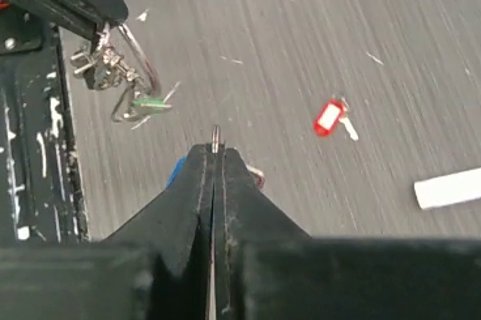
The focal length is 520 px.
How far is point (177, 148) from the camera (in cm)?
57.4
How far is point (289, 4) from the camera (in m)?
0.659
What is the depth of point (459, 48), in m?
0.664
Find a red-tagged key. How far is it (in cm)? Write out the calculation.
Position in the image: (335, 107)
Edges: (316, 134), (341, 100)
Size in the image = √((341 - 316)² + (134 - 100)²) = 42 px
True size ≈ 5.2 cm
Depth = focal length · true size / size in the image = 520 · 5.2 / 42 = 64.4 cm
